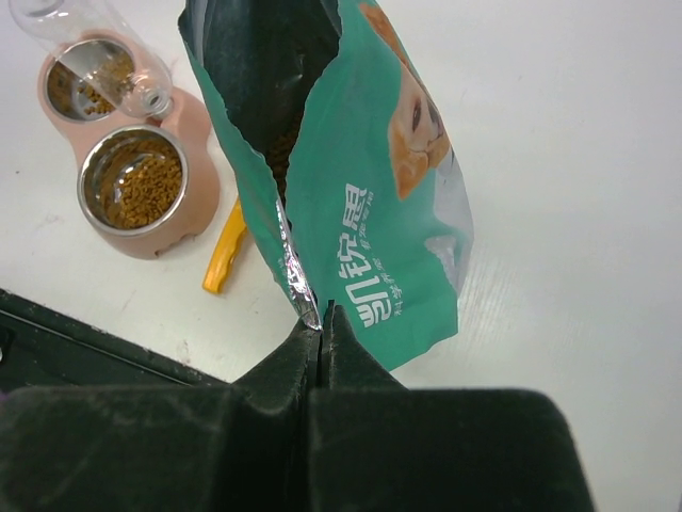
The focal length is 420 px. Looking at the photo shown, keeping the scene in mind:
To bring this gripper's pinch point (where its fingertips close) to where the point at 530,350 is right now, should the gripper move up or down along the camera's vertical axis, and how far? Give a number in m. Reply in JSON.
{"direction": "down", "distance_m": 0.080}

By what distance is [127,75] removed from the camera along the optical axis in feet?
1.429

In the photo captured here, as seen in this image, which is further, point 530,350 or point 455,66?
point 455,66

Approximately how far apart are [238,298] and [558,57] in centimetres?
48.7

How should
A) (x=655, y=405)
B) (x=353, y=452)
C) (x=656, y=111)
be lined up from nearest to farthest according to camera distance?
(x=353, y=452) < (x=655, y=405) < (x=656, y=111)

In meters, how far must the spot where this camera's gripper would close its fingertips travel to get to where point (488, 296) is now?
0.359

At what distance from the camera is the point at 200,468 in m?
0.032

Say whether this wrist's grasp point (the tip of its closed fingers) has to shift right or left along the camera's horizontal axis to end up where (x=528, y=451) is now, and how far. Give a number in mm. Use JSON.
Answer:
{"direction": "right", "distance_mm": 20}

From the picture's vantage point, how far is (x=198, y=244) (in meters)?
0.507

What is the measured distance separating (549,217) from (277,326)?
1.100 feet

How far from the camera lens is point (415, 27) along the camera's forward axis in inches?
21.02

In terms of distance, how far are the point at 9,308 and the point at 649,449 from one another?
29.54 inches

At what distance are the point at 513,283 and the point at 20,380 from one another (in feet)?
1.937

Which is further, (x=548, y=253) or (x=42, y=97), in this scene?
(x=42, y=97)

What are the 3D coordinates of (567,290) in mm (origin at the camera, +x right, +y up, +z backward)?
(247, -36, -459)

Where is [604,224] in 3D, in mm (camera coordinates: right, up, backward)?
(295, 38, -468)

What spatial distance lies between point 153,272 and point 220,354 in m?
0.131

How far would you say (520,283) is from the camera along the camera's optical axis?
1.527 feet

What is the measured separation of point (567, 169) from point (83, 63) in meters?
0.511

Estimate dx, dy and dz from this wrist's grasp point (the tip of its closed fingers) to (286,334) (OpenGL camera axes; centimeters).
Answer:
(-6.0, -6.7, -33.0)

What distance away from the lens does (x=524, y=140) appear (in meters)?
0.494

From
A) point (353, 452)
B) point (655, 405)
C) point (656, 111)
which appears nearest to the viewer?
point (353, 452)

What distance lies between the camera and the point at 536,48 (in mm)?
513

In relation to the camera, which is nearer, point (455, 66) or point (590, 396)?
point (590, 396)

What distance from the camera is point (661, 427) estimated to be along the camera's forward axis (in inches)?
16.83

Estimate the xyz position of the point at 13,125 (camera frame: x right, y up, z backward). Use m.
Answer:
(-0.451, 0.181, -0.563)

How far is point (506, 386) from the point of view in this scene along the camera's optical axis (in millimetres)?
448
